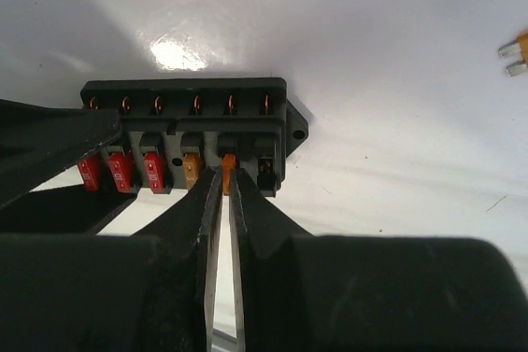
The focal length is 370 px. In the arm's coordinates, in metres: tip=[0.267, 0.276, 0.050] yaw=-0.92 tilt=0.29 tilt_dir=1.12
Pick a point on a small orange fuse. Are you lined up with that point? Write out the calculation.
Small orange fuse: at (230, 161)
Spot straight below the gripper: (221, 161)
Offset right in the picture: about 0.005 m
Offset up in the picture: about 0.005 m
Picture right, in the arm's axes = (cos(yaw), sin(yaw)) = (cos(-0.92), sin(-0.92)) = (0.606, -0.796)
Picture up, in the arm's axes = (-sin(yaw), cos(yaw)) = (0.796, 0.606)
Move = offset right * picture right + offset up * picture up = 0.005 * (0.606, -0.796) + 0.005 * (0.796, 0.606) = (0.007, -0.001) m
New position = tip + move = (0.267, 0.276) + (0.007, -0.001) = (0.274, 0.275) m
Length of the move = sqrt(0.007^2 + (-0.001)^2) = 0.007 m
Lined up (within 0.02 m)? 0.007 < 0.02, so yes
